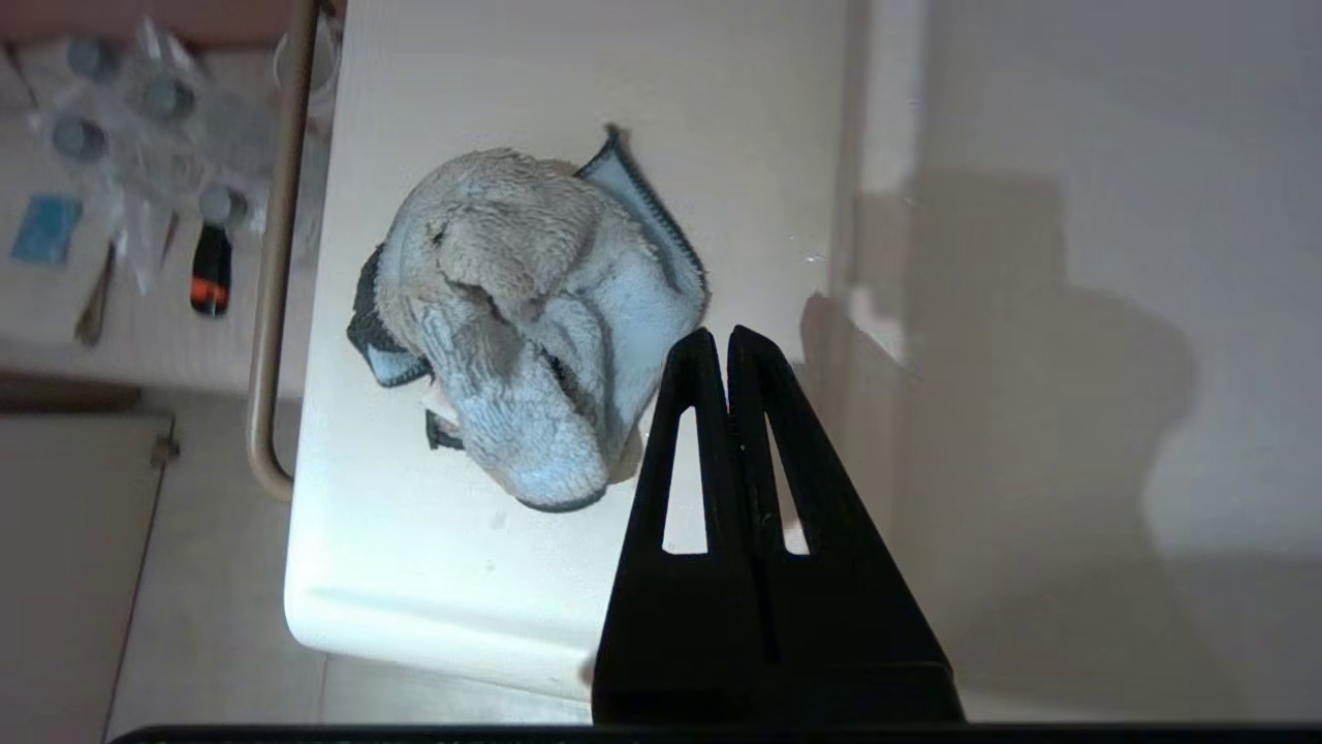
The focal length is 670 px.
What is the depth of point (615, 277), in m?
0.24
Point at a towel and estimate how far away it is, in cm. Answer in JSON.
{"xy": [530, 298], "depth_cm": 23.4}
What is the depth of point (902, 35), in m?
0.19
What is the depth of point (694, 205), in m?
0.26
